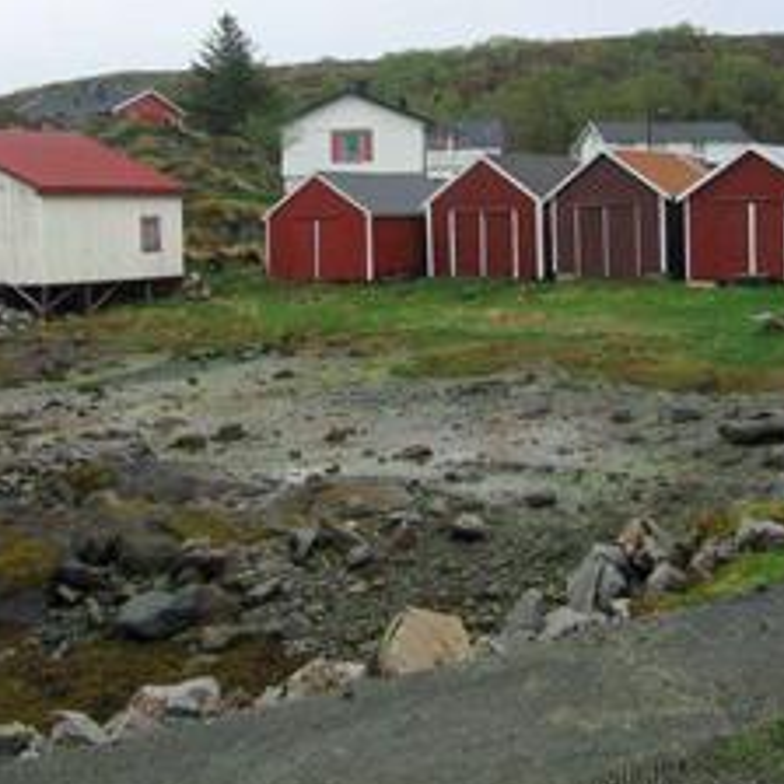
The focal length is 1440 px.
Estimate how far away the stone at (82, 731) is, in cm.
864.5
